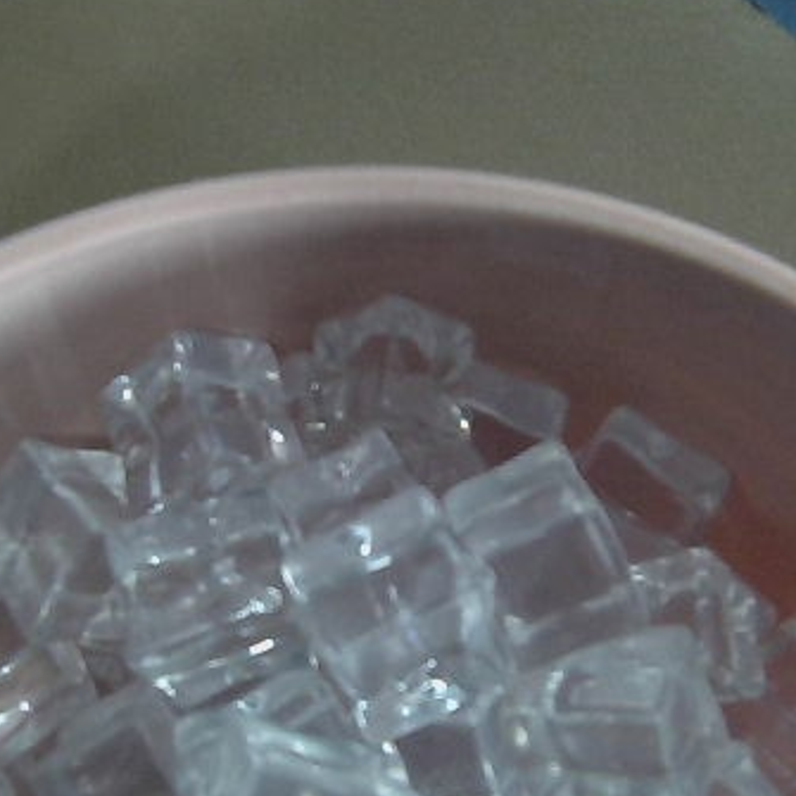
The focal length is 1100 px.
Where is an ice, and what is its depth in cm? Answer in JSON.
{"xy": [531, 519], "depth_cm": 15.2}
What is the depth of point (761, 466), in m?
0.163
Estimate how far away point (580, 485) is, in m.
0.154
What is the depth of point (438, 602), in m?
0.147
